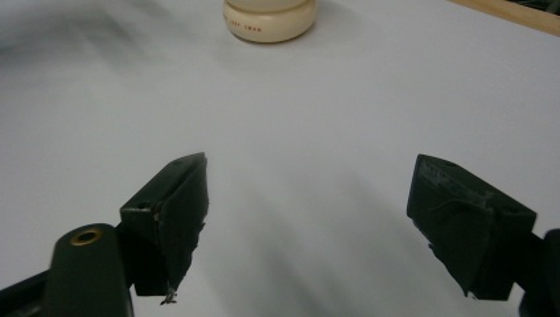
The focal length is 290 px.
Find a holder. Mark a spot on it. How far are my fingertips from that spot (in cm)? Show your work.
Where the fingertips would meet: at (302, 175), depth ≈ 11.2 cm
Holder: at (268, 20), depth ≈ 27.6 cm
Ahead = object depth - fingertip depth = 27.6 - 11.2 = 16.4 cm
Right of the fingertips ≈ -1.9 cm
Down from the fingertips ≈ -14.0 cm
Straight-line distance = sqrt(ahead^2 + right^2 + down^2) = sqrt(16.4^2 + (-1.9)^2 + (-14.0)^2) = 21.6 cm
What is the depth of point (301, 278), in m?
0.158
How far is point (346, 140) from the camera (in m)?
0.216
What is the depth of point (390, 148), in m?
0.209
